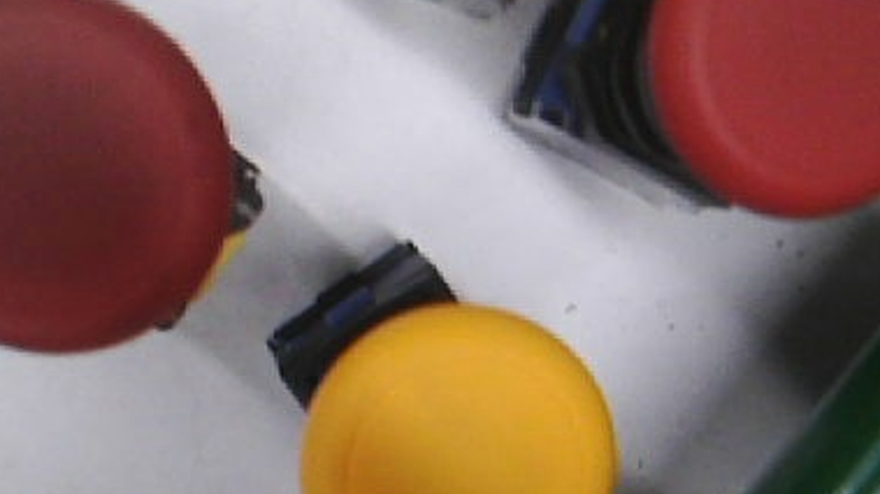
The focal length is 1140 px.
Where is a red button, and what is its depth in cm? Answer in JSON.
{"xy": [47, 182], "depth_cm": 12.0}
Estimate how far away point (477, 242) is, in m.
0.204
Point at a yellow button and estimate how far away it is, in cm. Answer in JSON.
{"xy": [460, 448], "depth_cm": 13.3}
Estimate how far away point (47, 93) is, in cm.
11.9
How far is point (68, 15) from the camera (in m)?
0.118
